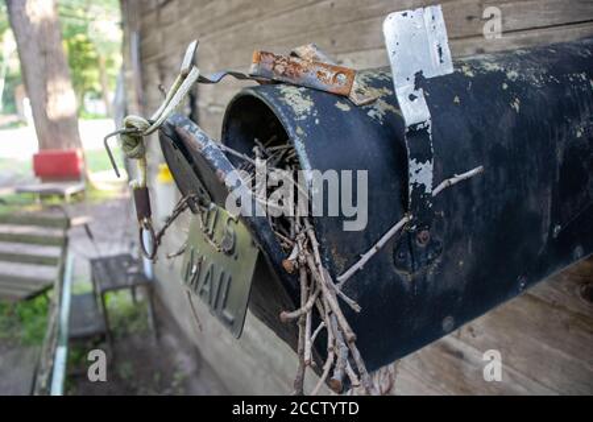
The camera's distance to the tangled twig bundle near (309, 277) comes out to 633mm.
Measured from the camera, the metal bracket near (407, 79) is 636mm away.
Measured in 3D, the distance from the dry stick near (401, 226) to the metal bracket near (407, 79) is 125mm.
